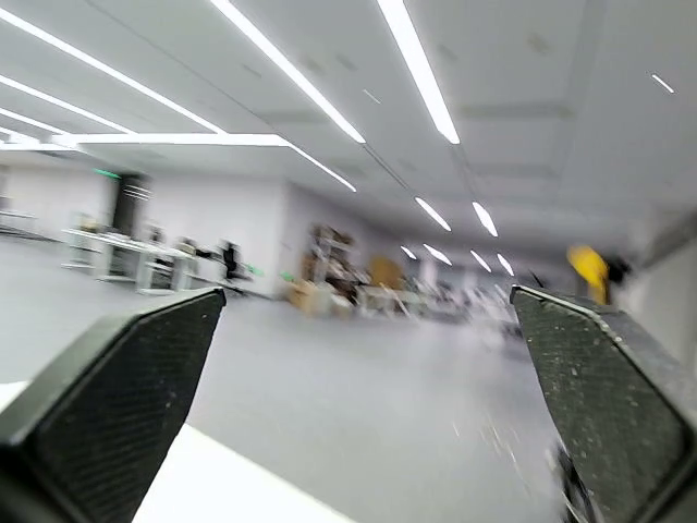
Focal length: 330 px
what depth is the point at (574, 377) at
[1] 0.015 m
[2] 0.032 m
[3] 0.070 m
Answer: [3]
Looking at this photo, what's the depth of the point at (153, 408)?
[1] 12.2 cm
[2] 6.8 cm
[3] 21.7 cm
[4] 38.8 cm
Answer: [2]
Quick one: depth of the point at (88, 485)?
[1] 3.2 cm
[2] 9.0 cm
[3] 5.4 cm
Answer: [3]
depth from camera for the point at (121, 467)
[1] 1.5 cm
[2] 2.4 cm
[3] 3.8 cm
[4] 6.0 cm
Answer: [4]
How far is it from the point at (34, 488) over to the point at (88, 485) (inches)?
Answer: 0.3 in
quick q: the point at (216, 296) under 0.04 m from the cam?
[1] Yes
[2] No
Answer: [2]
